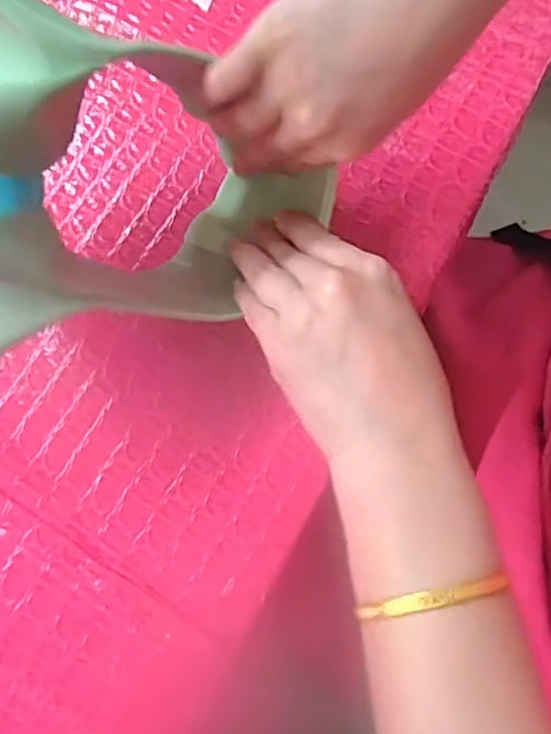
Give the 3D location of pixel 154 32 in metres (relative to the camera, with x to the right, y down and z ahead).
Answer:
(-0.072, -0.199, 0.352)

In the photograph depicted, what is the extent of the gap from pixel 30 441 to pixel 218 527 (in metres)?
0.106

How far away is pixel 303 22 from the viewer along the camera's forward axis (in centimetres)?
20.5

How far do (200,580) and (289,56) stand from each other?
0.238 metres

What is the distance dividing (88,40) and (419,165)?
0.631 feet

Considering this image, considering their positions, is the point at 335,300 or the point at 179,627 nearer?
the point at 335,300

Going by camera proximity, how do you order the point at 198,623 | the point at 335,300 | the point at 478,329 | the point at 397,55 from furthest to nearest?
the point at 478,329 > the point at 198,623 > the point at 335,300 > the point at 397,55

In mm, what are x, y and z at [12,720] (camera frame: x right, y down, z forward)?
(-121, 158, 320)

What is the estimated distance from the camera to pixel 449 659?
0.214 meters

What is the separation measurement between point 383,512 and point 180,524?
0.127 m

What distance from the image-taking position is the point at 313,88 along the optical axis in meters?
0.217

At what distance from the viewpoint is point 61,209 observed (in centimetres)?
34.6

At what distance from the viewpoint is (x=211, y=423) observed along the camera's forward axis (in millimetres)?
327

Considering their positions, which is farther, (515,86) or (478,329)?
(478,329)

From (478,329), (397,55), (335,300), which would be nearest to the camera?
(397,55)

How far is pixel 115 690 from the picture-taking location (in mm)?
316

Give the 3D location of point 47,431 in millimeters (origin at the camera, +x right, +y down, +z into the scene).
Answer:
(-116, 30, 333)

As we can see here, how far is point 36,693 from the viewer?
1.045ft

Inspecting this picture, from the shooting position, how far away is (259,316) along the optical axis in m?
0.271

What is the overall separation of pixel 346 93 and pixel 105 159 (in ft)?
0.588

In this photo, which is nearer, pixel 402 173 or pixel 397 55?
pixel 397 55

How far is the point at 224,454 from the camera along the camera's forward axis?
0.326 metres

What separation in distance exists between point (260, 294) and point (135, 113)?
155 mm
